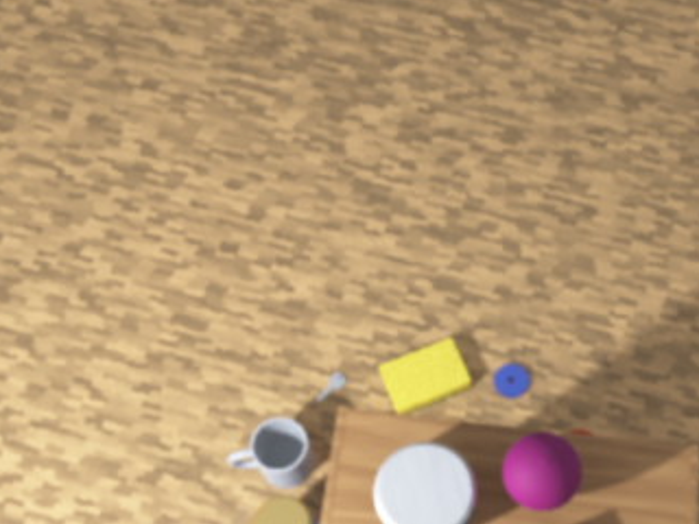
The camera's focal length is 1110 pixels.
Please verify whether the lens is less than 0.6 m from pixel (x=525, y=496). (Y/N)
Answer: N
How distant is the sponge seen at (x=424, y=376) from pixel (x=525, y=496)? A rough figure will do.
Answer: 0.7 m
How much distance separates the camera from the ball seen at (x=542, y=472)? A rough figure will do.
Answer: 0.9 m
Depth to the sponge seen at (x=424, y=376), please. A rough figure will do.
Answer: 1.5 m
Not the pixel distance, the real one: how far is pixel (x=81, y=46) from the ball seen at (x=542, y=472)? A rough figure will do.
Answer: 1.2 m
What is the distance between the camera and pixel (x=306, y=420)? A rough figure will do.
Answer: 1.6 m
